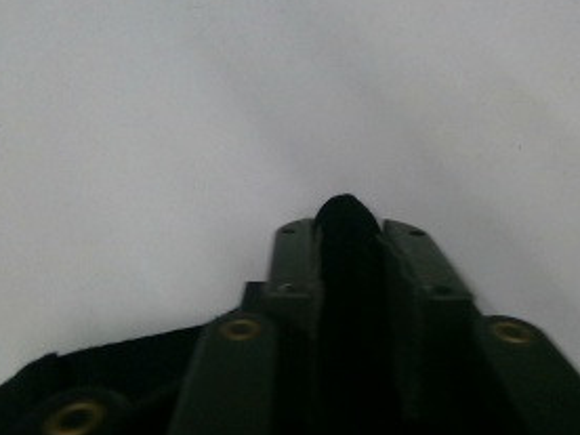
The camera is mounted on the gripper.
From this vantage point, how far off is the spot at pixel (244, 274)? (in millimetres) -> 114 mm.
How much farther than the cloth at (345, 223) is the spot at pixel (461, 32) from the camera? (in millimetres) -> 48 mm.
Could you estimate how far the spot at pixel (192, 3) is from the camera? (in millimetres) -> 148 mm.
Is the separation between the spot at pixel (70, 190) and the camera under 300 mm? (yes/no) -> Yes.
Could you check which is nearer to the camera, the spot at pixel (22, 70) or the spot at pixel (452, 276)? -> The spot at pixel (452, 276).
